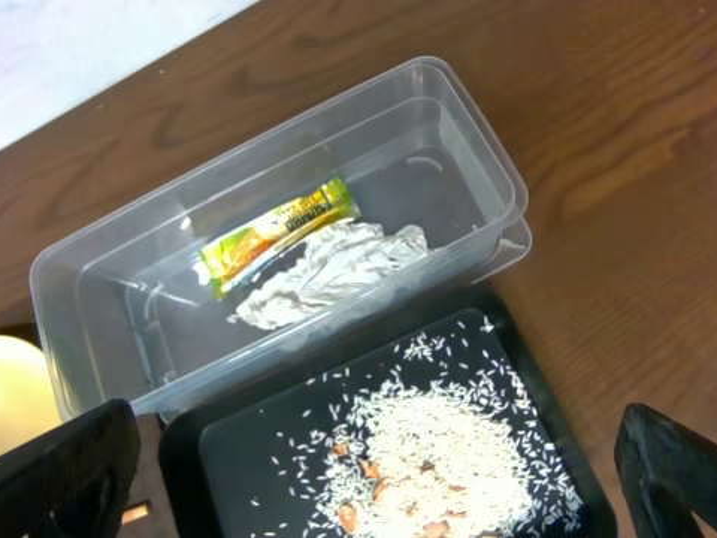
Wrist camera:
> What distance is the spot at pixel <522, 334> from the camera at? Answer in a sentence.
The range from the camera to the spot at pixel <522, 334> is 35.7 centimetres.
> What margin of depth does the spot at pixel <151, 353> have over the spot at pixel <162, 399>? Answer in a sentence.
Behind the spot at pixel <162, 399>, at a greater camera distance, sits the spot at pixel <151, 353>, by 7.1 centimetres.
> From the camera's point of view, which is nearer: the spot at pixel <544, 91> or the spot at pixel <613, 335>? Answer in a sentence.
Depth-wise, of the spot at pixel <544, 91> and the spot at pixel <613, 335>, the nearer is the spot at pixel <613, 335>.
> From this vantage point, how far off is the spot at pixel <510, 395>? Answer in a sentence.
The photo places the spot at pixel <510, 395> at a depth of 34.6 centimetres.
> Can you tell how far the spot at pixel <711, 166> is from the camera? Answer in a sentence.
The camera sees the spot at pixel <711, 166> at a depth of 36.1 centimetres.
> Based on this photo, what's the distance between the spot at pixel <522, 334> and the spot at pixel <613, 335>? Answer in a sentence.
The vector from the spot at pixel <522, 334> to the spot at pixel <613, 335> has a length of 6.4 centimetres.
